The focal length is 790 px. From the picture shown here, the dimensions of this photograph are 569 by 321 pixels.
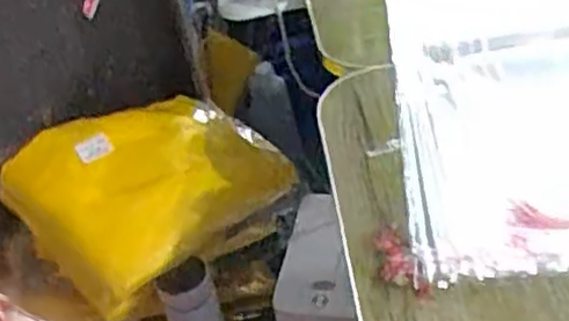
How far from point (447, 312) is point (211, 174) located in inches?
18.12

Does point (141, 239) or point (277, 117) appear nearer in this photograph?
point (141, 239)

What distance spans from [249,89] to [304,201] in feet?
0.827

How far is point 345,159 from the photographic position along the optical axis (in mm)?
648

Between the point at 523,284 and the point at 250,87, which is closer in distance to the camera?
the point at 523,284

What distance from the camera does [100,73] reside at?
1051 mm

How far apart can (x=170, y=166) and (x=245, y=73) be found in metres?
0.355

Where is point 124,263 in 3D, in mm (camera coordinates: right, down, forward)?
(-176, 114, 875)

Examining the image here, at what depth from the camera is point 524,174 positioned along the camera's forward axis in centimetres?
78.0

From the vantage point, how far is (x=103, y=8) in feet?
3.306

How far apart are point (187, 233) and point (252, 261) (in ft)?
0.462

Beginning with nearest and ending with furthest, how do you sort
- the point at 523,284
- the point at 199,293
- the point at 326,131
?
1. the point at 523,284
2. the point at 326,131
3. the point at 199,293

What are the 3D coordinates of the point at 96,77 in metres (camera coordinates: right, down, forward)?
(-0.246, -0.109, 1.051)

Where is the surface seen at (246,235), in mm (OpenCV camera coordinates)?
(-47, 92, 969)

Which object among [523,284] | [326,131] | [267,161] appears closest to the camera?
[523,284]

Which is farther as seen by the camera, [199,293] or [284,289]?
[284,289]

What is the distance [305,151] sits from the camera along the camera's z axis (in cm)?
125.7

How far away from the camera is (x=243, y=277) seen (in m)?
1.040

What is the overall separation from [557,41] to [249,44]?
553 mm

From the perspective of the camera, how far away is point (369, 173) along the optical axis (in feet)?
2.085

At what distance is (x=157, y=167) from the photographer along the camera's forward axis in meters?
0.906

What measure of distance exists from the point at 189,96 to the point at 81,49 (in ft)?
0.490

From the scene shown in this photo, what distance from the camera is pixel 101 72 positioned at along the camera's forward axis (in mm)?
1050
